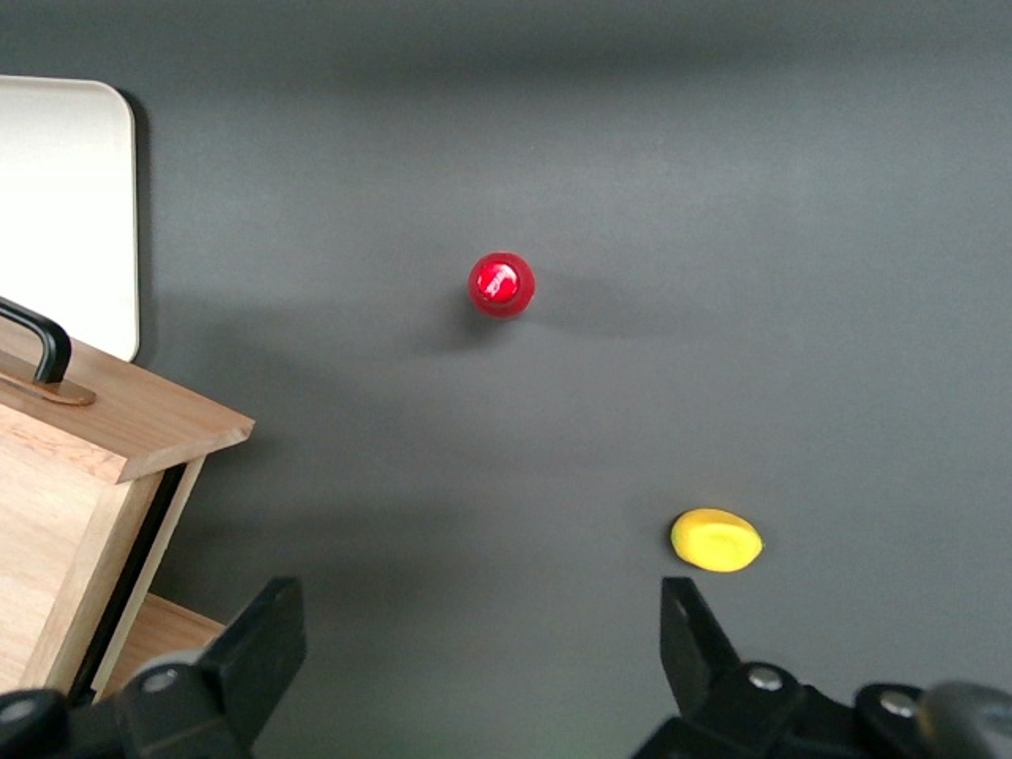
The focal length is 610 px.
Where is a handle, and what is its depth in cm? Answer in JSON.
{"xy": [54, 339], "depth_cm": 32.7}
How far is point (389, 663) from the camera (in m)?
0.633
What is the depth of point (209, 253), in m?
0.581
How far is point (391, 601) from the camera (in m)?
0.625
